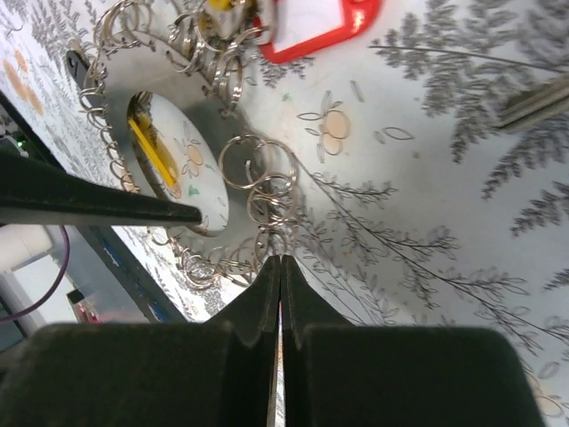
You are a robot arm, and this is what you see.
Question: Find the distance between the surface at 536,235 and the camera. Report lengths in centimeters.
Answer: Measured from the camera, the surface at 536,235 is 9.2 cm away.

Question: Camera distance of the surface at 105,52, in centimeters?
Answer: In this image, the depth of the surface at 105,52 is roughly 18.1 cm.

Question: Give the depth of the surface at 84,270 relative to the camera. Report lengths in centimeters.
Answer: The surface at 84,270 lies at roughly 61.0 cm from the camera.

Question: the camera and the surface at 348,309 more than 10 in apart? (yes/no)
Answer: no

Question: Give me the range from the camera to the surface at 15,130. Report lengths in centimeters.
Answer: In camera coordinates, the surface at 15,130 has a depth of 41.4 cm.

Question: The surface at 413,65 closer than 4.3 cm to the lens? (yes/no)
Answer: no

